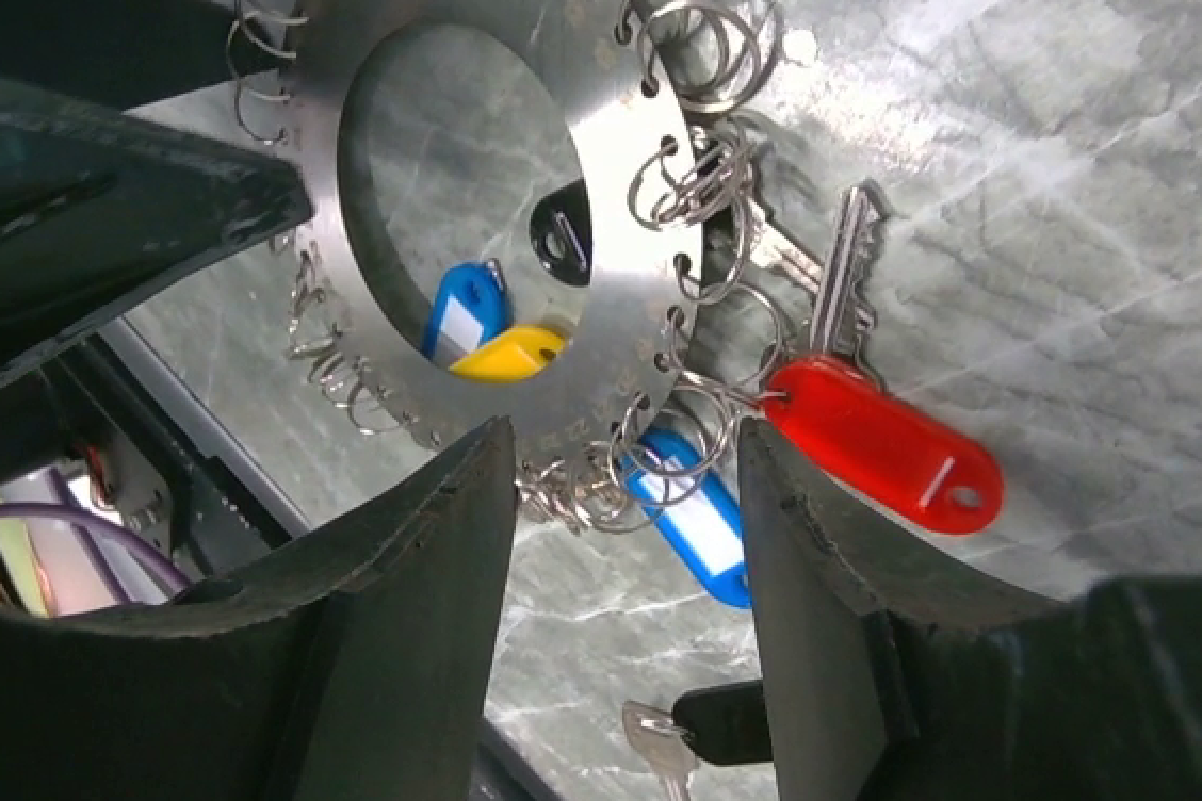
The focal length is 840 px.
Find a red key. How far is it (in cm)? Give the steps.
Position in the image: (889, 452)
Opposite edges: (773, 379), (997, 515)
Size in pixels = sqrt((997 - 773)**2 + (515 - 379)**2) = 262 px
True size ~ 4.8 cm
Distance = focal length * true size / size in pixels = 840 * 4.8 / 262 = 15.4 cm
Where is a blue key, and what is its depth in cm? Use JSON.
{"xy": [469, 316], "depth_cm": 21.7}
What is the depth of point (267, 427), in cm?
31.6
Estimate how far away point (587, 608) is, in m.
0.240
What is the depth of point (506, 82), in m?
0.188
